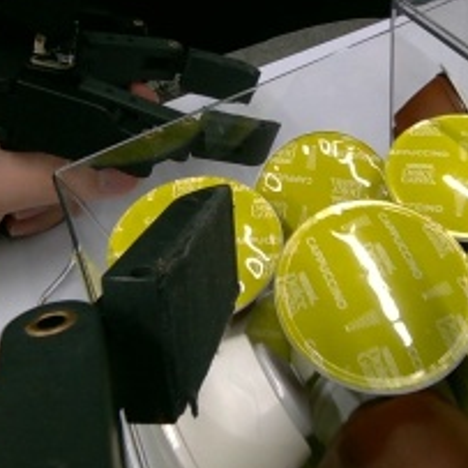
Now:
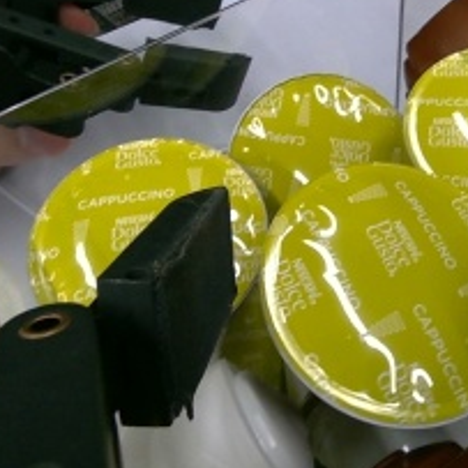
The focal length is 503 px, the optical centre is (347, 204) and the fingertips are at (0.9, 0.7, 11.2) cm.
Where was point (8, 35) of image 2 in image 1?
[106, 101]
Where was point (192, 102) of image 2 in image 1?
[231, 156]
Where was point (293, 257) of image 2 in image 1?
[299, 271]
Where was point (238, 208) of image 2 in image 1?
[259, 227]
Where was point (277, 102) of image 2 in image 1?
[292, 152]
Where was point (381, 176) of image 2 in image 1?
[368, 208]
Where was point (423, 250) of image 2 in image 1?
[396, 264]
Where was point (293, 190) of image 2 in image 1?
[302, 218]
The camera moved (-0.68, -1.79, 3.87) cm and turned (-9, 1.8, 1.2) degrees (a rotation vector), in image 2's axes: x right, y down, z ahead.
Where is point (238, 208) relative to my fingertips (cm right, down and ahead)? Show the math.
In image 1: (259, 227)
Lens distortion: small
Corrected for the turn = (259, 227) rotated by (9, -1.8, -1.2) degrees = (242, 150)
Parallax in y = 150 − 208 = -58 px
Pixels from centre = 150 − 204 = -54 px
Depth = (focal length × move down − pixels from centre × move ahead) ÷ parallax = (503 × (-1.79) − (-54) × 3.87) ÷ (-58) = (-900.37 − (-208.98)) ÷ (-58) = -691.39 ÷ (-58) = 11.9 cm
Right of the camera = (x − centre x) × depth ÷ focal length = (238 − 347) × 11.9 ÷ 503 = -2.6 cm
Down from the camera = (y − centre y) × depth ÷ focal length = (208 − 204) × 11.9 ÷ 503 = 0.1 cm
From the fingertips = (right, down, depth) − fingertips = (-2.6, 0.1, 11.9) − (0.9, 0.7, 11.2) = (-3.5, -0.6, 0.7) cm
If I closed now, would that point be between the fingertips? maybe
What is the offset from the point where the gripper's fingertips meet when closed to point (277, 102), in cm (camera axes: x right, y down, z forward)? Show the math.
In image 1: (292, 152)
Lens distortion: small
Corrected for the turn = (292, 152) rotated by (9, -1.8, -1.2) degrees = (272, 71)
Parallax in y = 71 − 102 = -31 px
Pixels from centre = 71 − 204 = -133 px
Depth = (focal length × move down − pixels from centre × move ahead) ÷ parallax = (503 × (-1.79) − (-133) × 3.87) ÷ (-31) = (-900.37 − (-514.71)) ÷ (-31) = -385.66 ÷ (-31) = 12.4 cm
Right of the camera = (x − centre x) × depth ÷ focal length = (277 − 347) × 12.4 ÷ 503 = -1.7 cm
Down from the camera = (y − centre y) × depth ÷ focal length = (102 − 204) × 12.4 ÷ 503 = -2.5 cm
From the fingertips = (right, down, depth) − fingertips = (-1.7, -2.5, 12.4) − (0.9, 0.7, 11.2) = (-2.6, -3.2, 1.2) cm
If I closed now, would that point be between the fingertips? no
